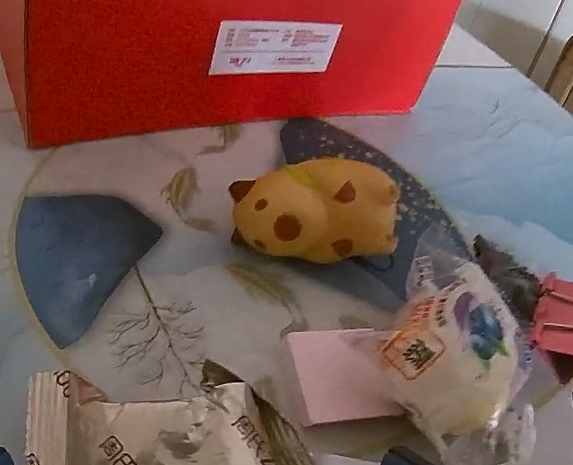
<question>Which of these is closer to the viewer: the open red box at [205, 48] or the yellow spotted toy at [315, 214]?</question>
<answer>The yellow spotted toy</answer>
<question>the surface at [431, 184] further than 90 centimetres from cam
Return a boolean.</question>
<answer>False</answer>
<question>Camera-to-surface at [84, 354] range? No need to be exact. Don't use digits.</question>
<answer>Twenty-one centimetres</answer>
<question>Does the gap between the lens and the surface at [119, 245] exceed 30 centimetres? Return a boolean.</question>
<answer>False</answer>
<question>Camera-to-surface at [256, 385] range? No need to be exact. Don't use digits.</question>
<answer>Twenty-three centimetres</answer>
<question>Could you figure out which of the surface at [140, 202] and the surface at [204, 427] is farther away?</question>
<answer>The surface at [140, 202]</answer>
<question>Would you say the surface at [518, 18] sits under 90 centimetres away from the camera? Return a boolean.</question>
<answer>False</answer>
